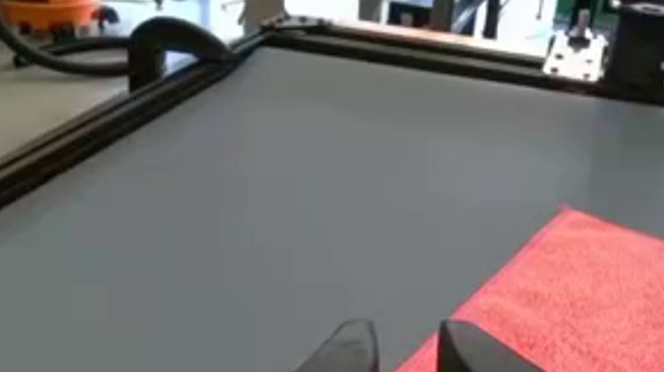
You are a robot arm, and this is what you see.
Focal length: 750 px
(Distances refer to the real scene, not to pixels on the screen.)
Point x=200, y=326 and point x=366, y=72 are 0.484 m apart.
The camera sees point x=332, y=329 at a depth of 0.394 m.
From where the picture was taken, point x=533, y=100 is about 0.758 m away.
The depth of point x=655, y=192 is 0.573 m.
